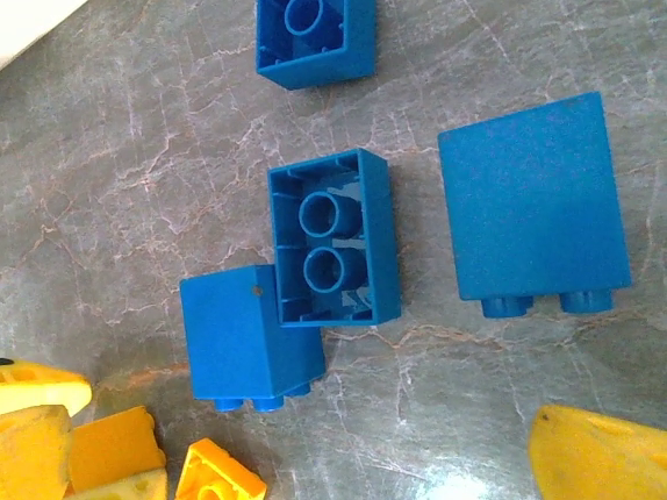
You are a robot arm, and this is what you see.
1. Suppose something hits the blue brick @ (536, 226) on the side next to the yellow brick @ (219, 499). Does the blue brick @ (536, 226) move right or left in the image?
right
2. Would a person facing the camera need to reach to their left to get the blue brick @ (536, 226)?
yes
3. To find the yellow brick @ (219, 499) in a copy of this photo flipped top-to-bottom, should you look on the right or left?
left
4. Suppose a leash fixed at the camera lets a toy go as far as the blue brick @ (536, 226) at most. Could the toy get to the yellow brick @ (219, 499)?
no
